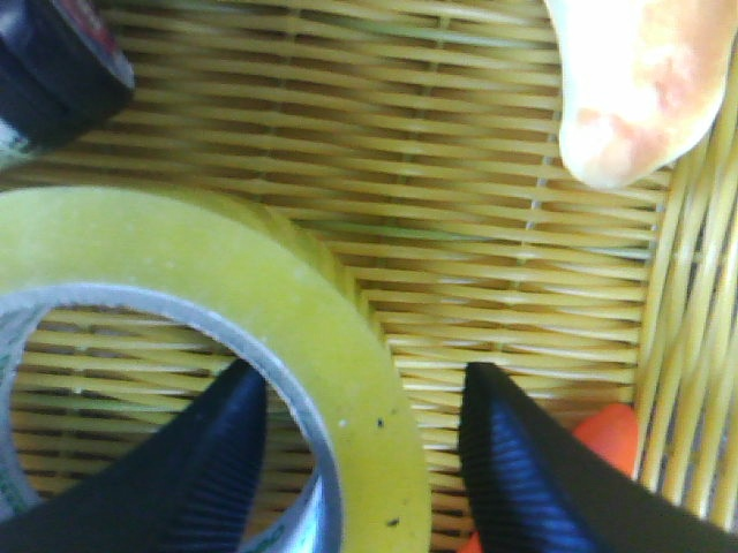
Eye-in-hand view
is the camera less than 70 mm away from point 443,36 no
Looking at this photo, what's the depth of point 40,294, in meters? 0.092
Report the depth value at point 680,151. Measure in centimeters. 12.5
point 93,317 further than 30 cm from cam no
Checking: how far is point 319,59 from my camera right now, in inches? 5.4
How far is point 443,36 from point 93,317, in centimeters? 10.9
